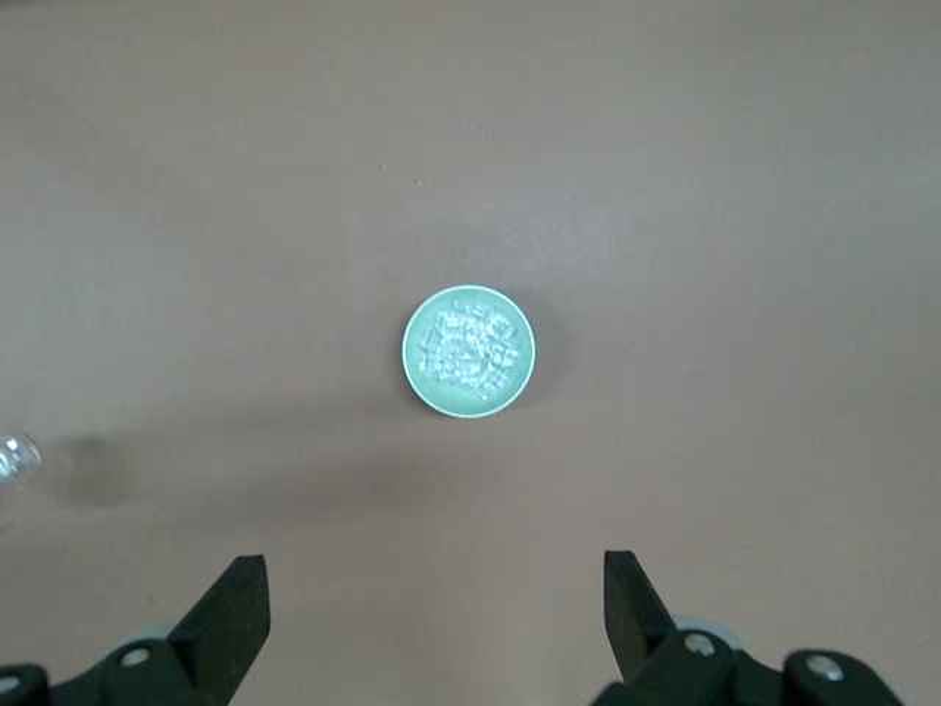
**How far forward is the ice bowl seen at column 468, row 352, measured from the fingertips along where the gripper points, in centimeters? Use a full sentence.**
The forward distance from the fingertips along the gripper's axis to the ice bowl seen at column 468, row 352 is 44.7 cm.

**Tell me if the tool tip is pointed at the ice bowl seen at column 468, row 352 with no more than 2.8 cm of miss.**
Yes

